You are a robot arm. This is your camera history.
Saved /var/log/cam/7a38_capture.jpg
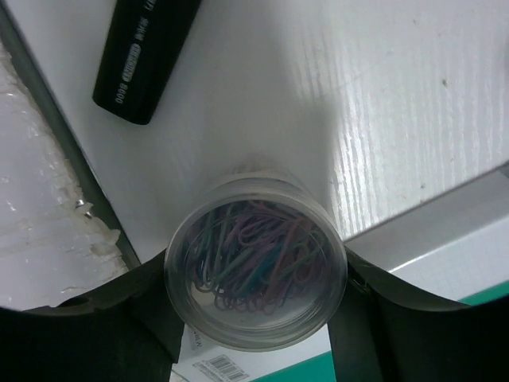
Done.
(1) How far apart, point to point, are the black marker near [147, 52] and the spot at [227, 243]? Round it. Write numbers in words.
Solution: three inches
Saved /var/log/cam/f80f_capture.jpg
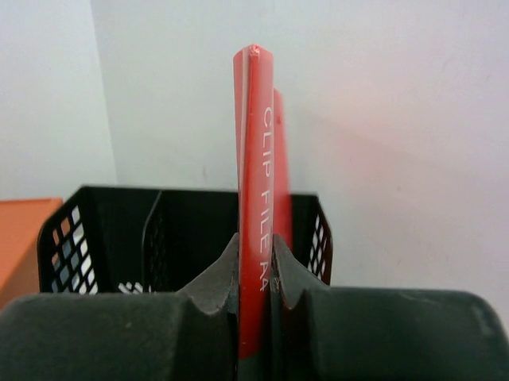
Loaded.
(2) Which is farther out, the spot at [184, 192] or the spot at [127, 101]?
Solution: the spot at [127, 101]
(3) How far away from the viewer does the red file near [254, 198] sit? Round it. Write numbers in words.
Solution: four inches
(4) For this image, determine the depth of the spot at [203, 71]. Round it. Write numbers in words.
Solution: eighteen inches
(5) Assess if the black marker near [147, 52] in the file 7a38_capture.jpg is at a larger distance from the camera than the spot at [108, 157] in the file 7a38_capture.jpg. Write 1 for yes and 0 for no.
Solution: 0
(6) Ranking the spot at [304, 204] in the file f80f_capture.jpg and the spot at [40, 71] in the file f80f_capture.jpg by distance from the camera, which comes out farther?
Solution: the spot at [40, 71] in the file f80f_capture.jpg
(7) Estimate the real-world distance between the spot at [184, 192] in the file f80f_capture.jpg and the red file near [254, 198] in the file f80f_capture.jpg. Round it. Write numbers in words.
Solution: ten inches
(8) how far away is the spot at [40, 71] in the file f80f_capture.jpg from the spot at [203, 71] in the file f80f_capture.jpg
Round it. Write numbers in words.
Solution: sixteen inches
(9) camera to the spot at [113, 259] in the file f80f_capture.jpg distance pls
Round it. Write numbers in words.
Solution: fourteen inches
